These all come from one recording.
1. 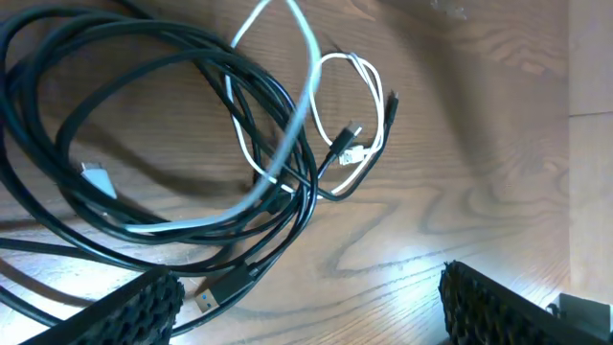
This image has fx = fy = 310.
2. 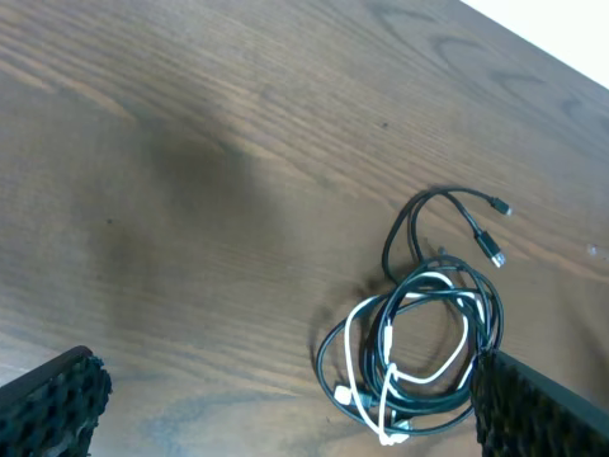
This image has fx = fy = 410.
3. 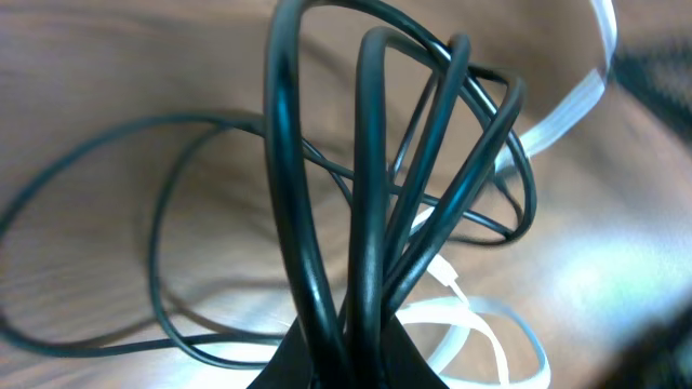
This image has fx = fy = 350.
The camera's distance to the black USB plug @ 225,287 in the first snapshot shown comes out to 20.6cm.
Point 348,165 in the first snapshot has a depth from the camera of 28.1cm.
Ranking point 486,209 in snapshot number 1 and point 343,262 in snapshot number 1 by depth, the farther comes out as point 486,209 in snapshot number 1.
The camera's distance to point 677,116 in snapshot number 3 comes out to 19.3cm.
